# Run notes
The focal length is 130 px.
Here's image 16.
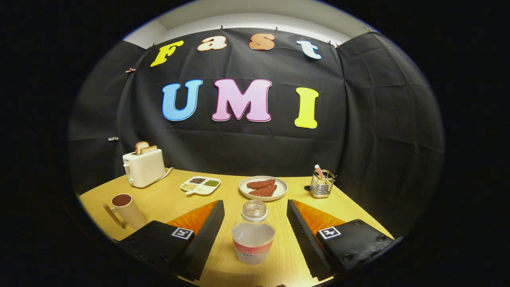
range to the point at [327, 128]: 75 centimetres.
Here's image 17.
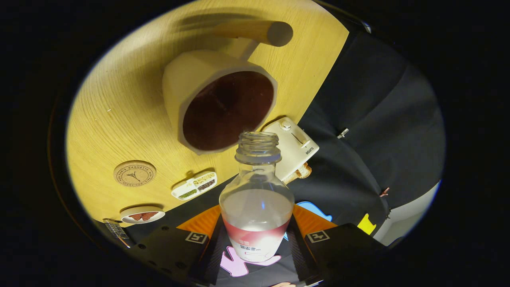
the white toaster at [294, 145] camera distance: 34 centimetres.
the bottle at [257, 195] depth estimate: 9 centimetres.
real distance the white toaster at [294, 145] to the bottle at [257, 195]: 27 centimetres.
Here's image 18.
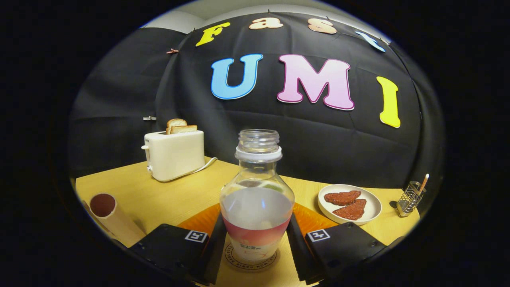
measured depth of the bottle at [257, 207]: 8 centimetres.
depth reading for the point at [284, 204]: 9 centimetres.
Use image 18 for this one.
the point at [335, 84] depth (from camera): 42 centimetres.
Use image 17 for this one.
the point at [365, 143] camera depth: 78 centimetres.
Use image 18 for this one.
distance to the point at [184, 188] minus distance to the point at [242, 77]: -24 centimetres.
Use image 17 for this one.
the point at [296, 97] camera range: 38 centimetres.
